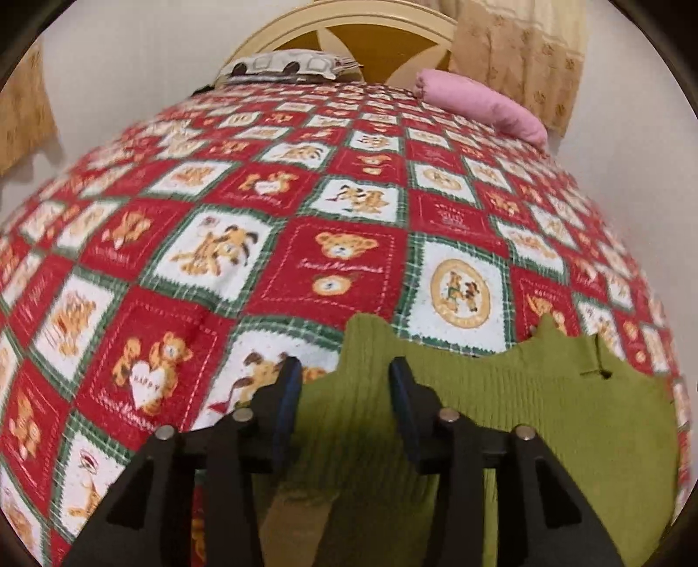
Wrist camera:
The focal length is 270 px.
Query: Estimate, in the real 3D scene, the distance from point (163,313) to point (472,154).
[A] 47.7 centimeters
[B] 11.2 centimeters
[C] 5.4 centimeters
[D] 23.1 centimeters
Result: [A]
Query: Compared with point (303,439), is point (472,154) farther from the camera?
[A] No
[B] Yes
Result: [B]
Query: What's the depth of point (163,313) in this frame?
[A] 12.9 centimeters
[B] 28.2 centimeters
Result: [A]
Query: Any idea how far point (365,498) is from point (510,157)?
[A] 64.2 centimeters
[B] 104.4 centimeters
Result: [A]
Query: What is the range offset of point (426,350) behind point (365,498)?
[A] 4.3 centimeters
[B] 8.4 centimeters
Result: [A]
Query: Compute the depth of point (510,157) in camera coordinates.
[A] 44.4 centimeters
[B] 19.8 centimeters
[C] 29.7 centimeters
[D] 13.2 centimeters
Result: [A]
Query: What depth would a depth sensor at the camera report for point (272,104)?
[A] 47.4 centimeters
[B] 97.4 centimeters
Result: [A]
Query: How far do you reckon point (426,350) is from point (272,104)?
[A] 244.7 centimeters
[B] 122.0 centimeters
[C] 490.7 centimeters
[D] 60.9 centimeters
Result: [D]
